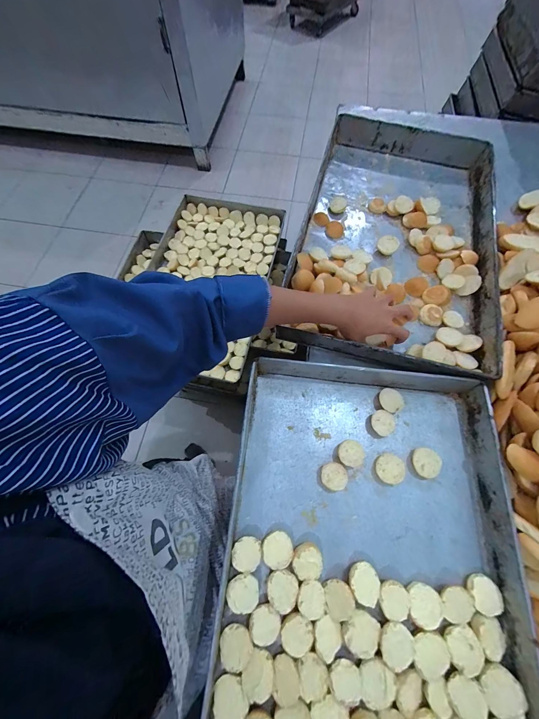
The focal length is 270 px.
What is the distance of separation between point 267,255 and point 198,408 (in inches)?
24.77

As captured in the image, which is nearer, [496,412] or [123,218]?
[496,412]

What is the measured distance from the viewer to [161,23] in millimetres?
1061

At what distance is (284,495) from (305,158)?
1.813 meters

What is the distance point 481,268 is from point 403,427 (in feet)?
1.174

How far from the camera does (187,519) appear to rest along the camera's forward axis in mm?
369

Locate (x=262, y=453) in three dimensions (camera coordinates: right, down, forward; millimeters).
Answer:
(-12, 150, 418)

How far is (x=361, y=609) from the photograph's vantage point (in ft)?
1.097

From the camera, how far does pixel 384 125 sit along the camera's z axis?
646 mm

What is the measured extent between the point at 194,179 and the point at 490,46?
4.239 ft

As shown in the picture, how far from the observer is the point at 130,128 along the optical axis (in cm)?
146.9

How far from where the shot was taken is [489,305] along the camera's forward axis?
18.80 inches

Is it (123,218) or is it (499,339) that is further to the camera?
(123,218)

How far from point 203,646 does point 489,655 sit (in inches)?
14.25

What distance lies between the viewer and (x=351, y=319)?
1.311 ft

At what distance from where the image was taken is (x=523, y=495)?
376mm

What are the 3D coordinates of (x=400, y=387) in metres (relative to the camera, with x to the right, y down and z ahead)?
(0.224, 0.050, 0.460)

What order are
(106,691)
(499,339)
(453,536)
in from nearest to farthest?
(106,691), (453,536), (499,339)

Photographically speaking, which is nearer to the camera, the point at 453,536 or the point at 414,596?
the point at 414,596

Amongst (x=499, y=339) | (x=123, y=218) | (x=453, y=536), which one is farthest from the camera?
(x=123, y=218)

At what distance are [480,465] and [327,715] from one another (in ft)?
1.196

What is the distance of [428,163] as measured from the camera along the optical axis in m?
0.666

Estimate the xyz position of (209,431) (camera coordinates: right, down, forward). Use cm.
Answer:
(-23.9, 28.8, 103.7)
